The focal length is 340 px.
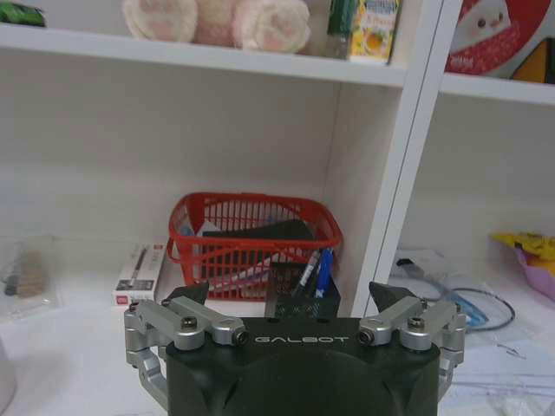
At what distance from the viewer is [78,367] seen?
1.259 ft

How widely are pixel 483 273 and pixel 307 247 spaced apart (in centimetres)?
43.6

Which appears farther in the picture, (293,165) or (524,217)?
(524,217)

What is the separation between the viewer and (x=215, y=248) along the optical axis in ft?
1.518

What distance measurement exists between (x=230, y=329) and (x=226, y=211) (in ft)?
1.687

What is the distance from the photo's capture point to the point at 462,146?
0.627 metres

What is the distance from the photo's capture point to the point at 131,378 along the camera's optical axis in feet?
1.240

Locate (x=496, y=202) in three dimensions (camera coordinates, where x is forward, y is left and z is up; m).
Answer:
(0.679, -0.449, 0.017)

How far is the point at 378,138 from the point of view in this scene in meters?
0.397

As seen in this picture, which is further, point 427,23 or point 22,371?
point 22,371

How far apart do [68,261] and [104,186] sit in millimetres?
140

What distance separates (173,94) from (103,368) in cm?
40.7

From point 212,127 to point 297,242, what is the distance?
0.255 meters

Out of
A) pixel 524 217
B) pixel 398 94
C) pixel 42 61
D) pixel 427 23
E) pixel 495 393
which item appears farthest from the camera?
pixel 524 217

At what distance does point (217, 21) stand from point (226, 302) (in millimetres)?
382

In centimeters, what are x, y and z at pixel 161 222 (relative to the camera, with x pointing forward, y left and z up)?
(63.6, 21.0, -2.2)

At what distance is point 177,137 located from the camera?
0.577m

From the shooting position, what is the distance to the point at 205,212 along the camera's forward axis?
61.8cm

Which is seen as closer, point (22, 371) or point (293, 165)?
point (22, 371)

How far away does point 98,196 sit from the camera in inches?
23.90

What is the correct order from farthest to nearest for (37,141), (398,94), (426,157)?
(426,157)
(37,141)
(398,94)

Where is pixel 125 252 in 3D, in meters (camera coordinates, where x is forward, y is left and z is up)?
(0.615, 0.270, -0.077)

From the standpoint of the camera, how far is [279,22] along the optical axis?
13.46 inches
